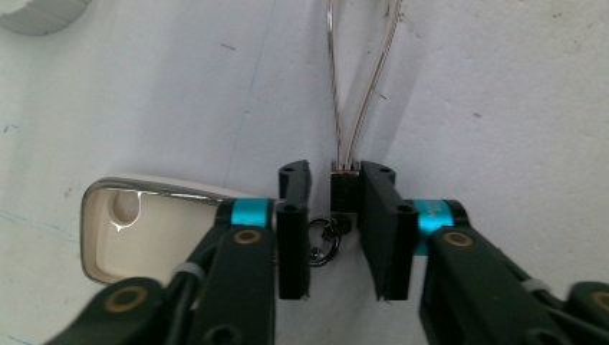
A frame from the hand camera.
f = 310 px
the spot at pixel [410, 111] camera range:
11 cm.
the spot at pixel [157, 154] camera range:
12 cm.
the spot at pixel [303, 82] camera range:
11 cm.
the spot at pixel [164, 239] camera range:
12 cm.
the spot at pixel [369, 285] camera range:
11 cm.
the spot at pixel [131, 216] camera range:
12 cm.
